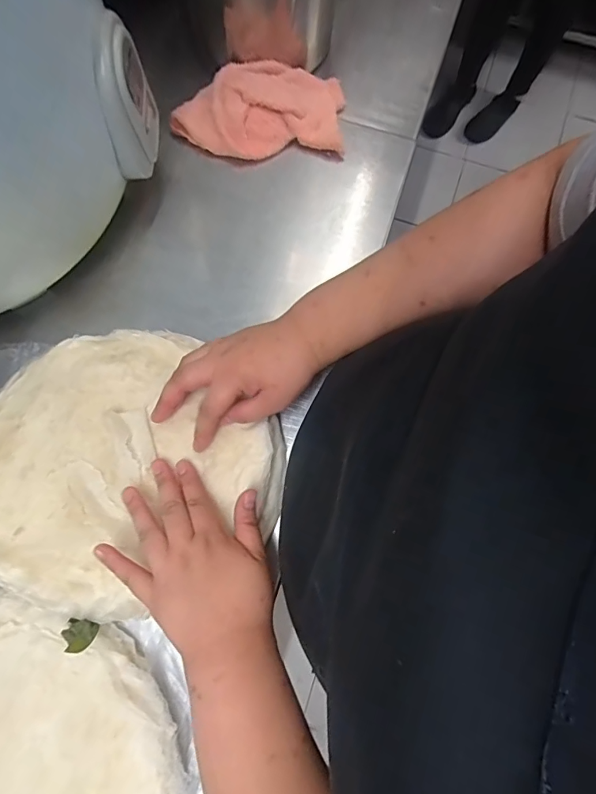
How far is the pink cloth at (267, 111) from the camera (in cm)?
47.4
